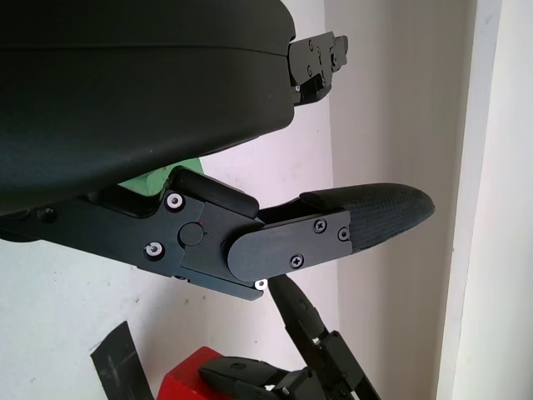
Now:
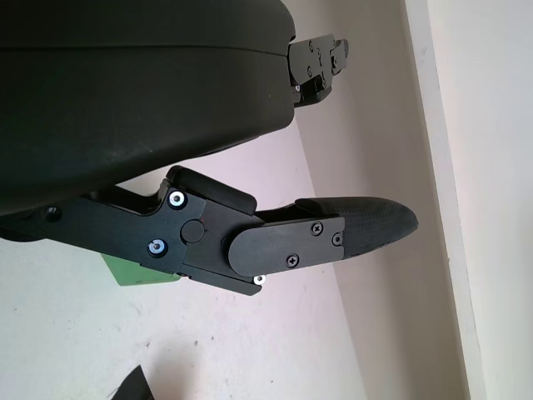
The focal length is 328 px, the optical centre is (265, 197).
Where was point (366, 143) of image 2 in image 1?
[396, 116]
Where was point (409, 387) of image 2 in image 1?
[383, 357]
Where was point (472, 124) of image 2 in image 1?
[517, 115]
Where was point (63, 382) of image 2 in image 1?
[44, 334]
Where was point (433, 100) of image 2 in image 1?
[481, 80]
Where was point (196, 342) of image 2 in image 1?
[186, 301]
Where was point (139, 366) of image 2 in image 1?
[125, 321]
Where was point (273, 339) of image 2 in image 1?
[263, 301]
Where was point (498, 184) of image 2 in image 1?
[526, 184]
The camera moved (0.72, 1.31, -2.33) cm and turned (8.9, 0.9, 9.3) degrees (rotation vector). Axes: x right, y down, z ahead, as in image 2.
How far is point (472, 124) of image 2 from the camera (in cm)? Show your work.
Same point in image 1: (517, 115)
Lens distortion: small
Corrected for the turn = (517, 115) rotated by (-8.9, -0.9, -9.3) degrees = (489, 131)
Shift in x = 489 - 472 = 17 px
Pixels from centre = 489 - 265 = 224 px
Depth = (focal length · move right - pixels from centre · move ahead) / shift = (328 · 0.72 - 224 · (-2.33)) / 17 = (236.16 - (-521.92)) / 17 = 758.08 / 17 = 44.6 cm
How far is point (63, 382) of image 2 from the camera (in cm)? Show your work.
Same point in image 1: (44, 334)
Lens distortion: small
Corrected for the turn = (44, 334) rotated by (-8.9, -0.9, -9.3) degrees = (48, 440)
Shift in y = 440 - 382 = 58 px
Pixels from centre = 440 - 197 = 243 px
Depth = (focal length · move down - pixels from centre · move ahead) / shift = (328 · 1.31 - 243 · (-2.33)) / 58 = (429.68 - (-566.19)) / 58 = 995.87 / 58 = 17.2 cm
